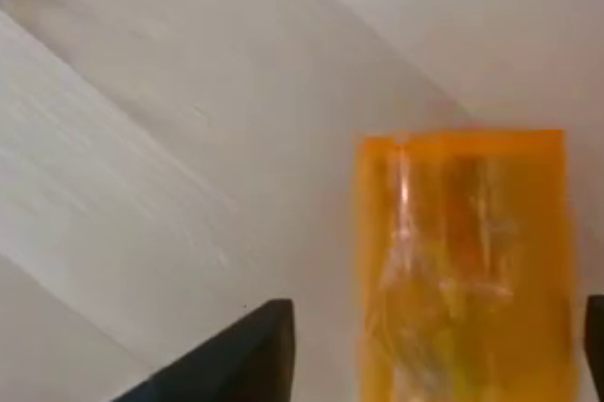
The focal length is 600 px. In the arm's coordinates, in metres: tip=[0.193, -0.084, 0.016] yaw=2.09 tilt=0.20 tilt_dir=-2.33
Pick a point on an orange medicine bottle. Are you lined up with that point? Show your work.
Orange medicine bottle: pixel (464, 328)
Going straight down, the gripper lands at: (450, 327)
Gap right in the image ~ 0.001 m
Gap up in the image ~ 0.003 m
Image right, in the arm's axes = (cos(yaw), sin(yaw)) = (cos(2.09), sin(2.09)) = (-0.496, 0.868)
Image up, in the arm's axes = (-sin(yaw), cos(yaw)) = (-0.868, -0.496)
Move = gap right * image right + gap up * image up = 0.001 * (-0.496, 0.868) + 0.003 * (-0.868, -0.496) = (-0.003, -0.001) m
New position = tip + move = (0.193, -0.084) + (-0.003, -0.001) = (0.190, -0.085) m
Distance to move = sqrt((-0.003)**2 + (-0.001)**2) = 0.003 m
Lined up (within 0.02 m)? 0.003 < 0.02, so yes
